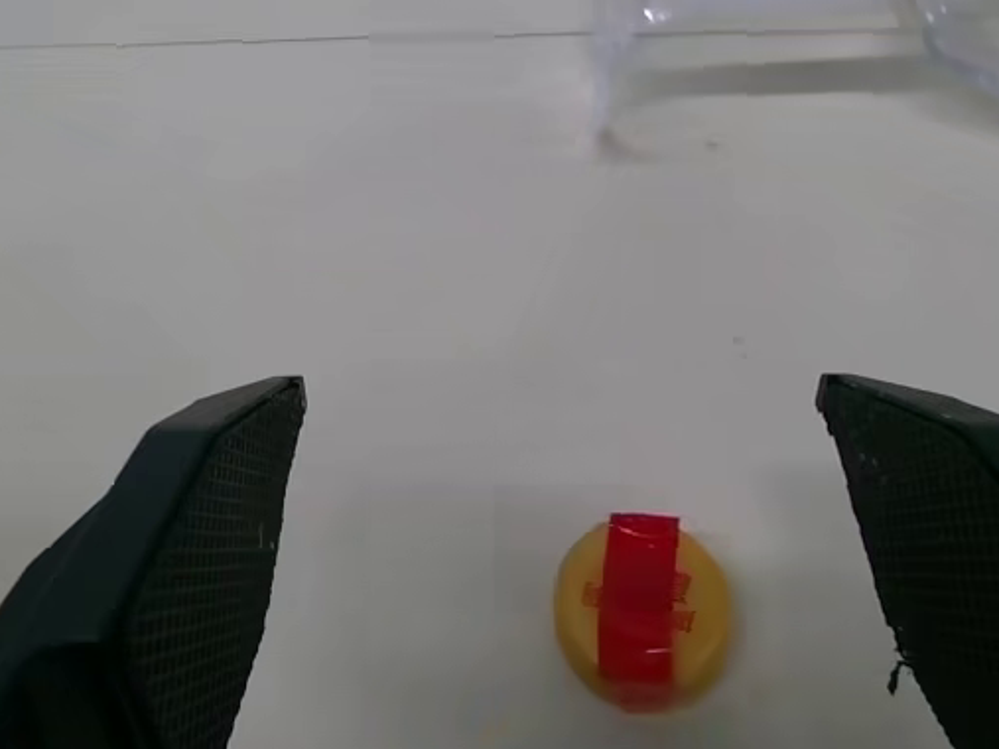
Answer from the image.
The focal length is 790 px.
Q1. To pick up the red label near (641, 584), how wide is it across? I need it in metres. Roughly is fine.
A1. Roughly 0.01 metres.

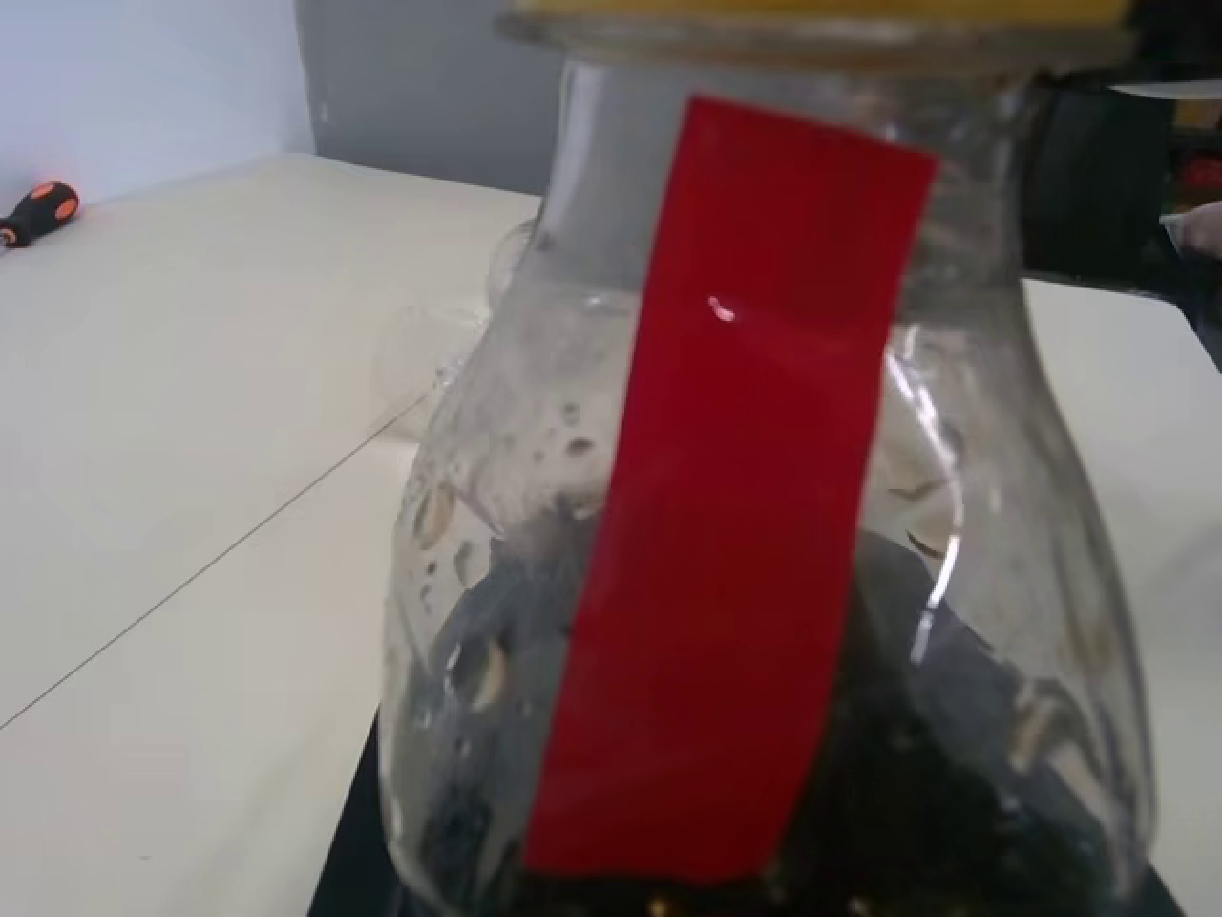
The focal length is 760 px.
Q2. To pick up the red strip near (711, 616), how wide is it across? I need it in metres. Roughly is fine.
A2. Roughly 0.02 metres.

